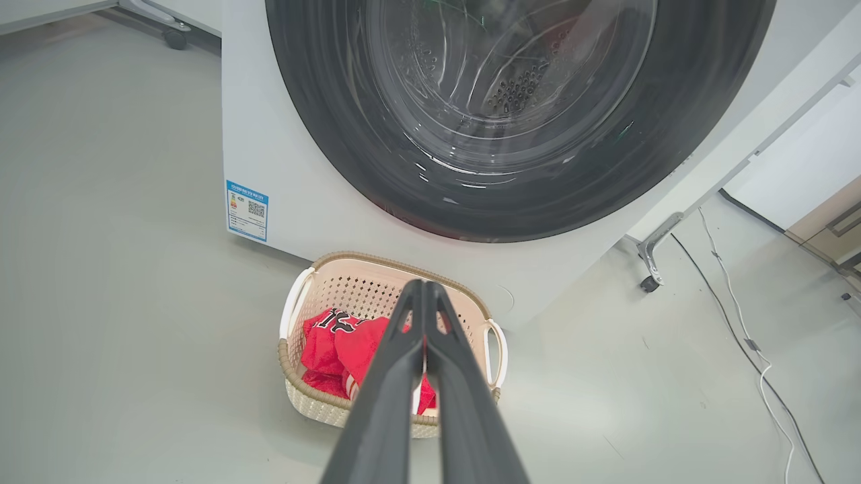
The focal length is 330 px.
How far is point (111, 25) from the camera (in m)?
0.84
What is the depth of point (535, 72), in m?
0.38
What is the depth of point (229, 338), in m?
0.46
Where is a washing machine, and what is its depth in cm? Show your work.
Location: (461, 133)
Edges: (224, 165), (679, 165)
Size in pixels = 679 - 224 = 455 px
Physical size ≈ 58.2 cm
Distance from the camera = focal length * physical size / size in pixels = 330 * 58.2 / 455 = 42.2 cm
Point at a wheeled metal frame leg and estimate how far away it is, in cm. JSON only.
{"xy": [653, 281], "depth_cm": 104.8}
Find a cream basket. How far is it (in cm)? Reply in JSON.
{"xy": [354, 281], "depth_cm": 50.1}
